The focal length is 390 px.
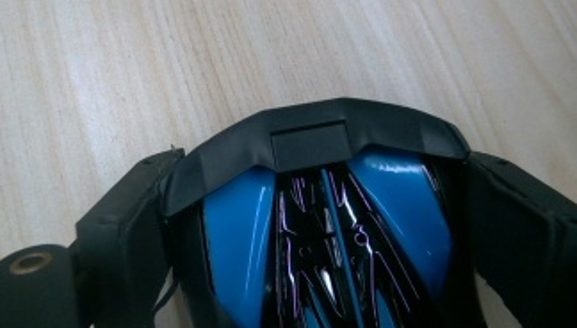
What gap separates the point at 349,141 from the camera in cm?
7.8

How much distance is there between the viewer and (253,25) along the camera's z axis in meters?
0.125

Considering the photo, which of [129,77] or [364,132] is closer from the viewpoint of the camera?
[364,132]

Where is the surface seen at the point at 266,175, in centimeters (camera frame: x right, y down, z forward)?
(-0.4, 0.2, 7.9)

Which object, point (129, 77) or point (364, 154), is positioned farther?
point (129, 77)

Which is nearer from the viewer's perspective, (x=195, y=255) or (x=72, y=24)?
(x=195, y=255)

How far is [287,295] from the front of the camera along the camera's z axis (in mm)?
76

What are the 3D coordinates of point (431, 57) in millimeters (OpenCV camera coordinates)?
(49, -36, 130)

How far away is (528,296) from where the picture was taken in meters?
0.071

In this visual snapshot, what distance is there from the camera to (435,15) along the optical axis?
13.4 centimetres

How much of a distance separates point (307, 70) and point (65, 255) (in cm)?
8.8

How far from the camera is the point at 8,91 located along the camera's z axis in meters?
0.112

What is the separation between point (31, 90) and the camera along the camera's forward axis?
0.113 meters

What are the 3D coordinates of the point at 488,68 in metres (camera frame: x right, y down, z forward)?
(0.069, -0.033, 0.132)

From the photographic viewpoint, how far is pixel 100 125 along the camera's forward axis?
11.3 centimetres

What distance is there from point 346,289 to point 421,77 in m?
0.081

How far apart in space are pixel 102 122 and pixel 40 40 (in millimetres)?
34

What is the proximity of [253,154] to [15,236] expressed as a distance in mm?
76

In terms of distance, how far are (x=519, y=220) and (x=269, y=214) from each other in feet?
0.152

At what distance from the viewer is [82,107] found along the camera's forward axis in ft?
0.373
